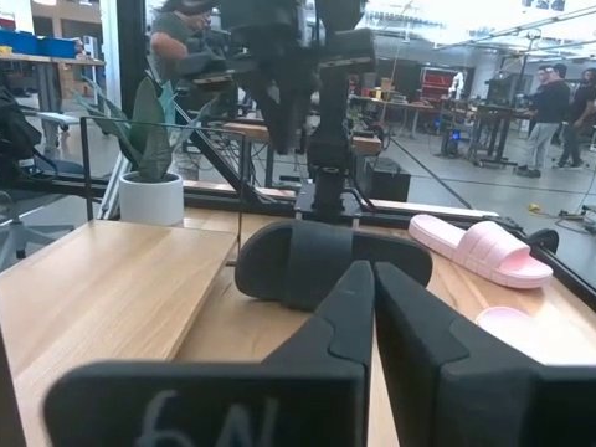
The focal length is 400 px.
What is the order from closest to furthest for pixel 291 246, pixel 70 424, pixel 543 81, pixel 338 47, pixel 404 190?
pixel 70 424
pixel 338 47
pixel 291 246
pixel 404 190
pixel 543 81

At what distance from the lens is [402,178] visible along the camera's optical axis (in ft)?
9.024

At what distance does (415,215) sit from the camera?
806mm

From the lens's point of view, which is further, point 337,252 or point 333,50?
point 337,252

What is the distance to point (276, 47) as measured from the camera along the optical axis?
0.351 m

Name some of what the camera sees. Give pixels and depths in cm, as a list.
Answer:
- black slide (304, 260): 44.0 cm

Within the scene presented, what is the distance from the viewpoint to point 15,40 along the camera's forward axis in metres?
3.630

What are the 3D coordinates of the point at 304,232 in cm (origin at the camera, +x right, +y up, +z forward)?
(0.8, -1.0, 44.9)

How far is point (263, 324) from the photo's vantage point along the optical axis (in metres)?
0.436

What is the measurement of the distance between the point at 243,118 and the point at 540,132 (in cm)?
385.0

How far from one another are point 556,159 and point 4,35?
5.636 metres

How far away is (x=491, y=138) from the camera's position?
4.633 meters

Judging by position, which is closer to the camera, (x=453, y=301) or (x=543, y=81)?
(x=453, y=301)

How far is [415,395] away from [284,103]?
326 millimetres

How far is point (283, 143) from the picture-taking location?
370 millimetres

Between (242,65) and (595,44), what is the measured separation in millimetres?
5314

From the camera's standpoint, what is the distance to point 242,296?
490 mm

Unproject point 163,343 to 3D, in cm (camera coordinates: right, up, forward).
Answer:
(-10.4, -9.3, 32.1)
